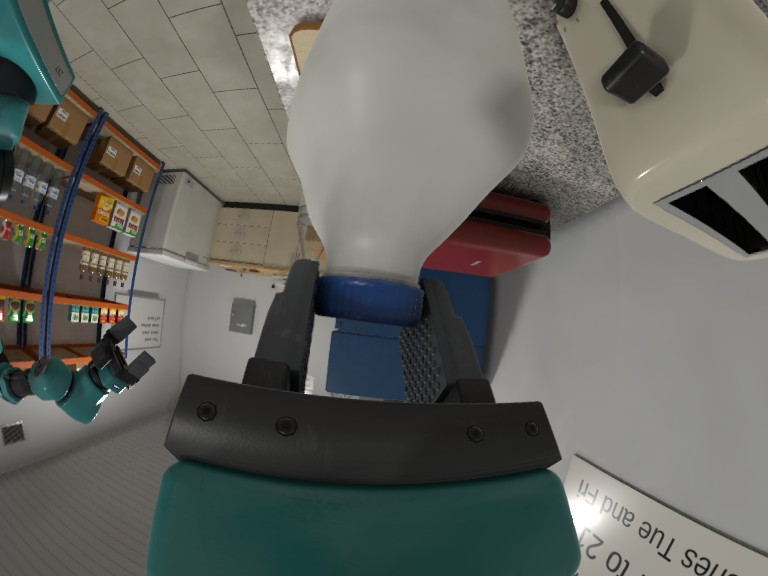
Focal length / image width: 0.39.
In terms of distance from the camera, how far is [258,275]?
11.703 ft

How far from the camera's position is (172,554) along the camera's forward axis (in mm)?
27

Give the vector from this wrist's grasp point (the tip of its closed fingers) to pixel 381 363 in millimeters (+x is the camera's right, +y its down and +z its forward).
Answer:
(1, 252, 877)

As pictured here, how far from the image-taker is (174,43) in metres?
0.857

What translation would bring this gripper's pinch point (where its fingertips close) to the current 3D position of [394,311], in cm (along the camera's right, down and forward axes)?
(1.3, 0.1, -3.3)

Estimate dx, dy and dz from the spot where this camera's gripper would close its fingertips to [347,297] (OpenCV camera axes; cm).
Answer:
(-0.3, -0.4, -3.4)

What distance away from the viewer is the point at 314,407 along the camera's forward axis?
6.1cm

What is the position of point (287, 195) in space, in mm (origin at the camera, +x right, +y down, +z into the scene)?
(-987, -946, 2871)

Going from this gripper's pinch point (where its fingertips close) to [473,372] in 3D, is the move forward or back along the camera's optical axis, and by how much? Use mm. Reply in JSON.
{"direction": "back", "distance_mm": 43}

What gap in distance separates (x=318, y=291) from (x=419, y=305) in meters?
0.037

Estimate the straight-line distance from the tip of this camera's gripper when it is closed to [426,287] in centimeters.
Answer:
3.0

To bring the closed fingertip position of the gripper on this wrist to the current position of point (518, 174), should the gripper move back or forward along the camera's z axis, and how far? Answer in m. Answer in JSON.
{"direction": "forward", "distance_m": 0.330}

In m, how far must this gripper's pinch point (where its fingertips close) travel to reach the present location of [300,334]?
0.049

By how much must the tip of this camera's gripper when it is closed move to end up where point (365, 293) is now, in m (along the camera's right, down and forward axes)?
(0.003, -0.005, -0.035)

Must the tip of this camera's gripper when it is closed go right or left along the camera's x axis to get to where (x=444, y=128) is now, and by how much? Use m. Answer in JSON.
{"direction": "right", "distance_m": 0.027}

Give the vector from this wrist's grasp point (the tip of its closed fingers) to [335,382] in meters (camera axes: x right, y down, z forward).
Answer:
(-0.158, 0.319, 0.862)

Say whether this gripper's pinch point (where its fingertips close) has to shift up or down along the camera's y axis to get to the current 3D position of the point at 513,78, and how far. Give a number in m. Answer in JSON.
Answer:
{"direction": "up", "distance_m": 0.077}

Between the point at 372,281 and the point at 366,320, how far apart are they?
0.013m

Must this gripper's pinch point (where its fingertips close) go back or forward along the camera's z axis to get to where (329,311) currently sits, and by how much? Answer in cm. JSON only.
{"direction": "back", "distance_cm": 3.2}
